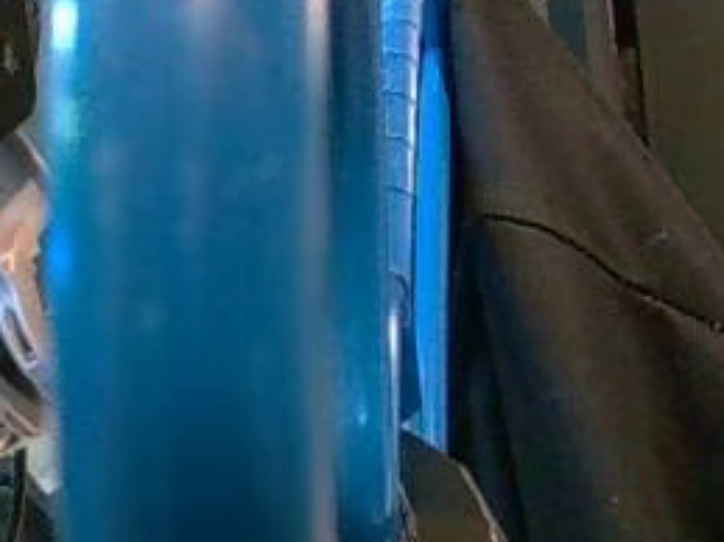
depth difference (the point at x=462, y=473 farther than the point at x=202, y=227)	39 millimeters
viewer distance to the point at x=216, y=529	55 millimeters
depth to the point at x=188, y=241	54 millimeters
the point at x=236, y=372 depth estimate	55 millimeters
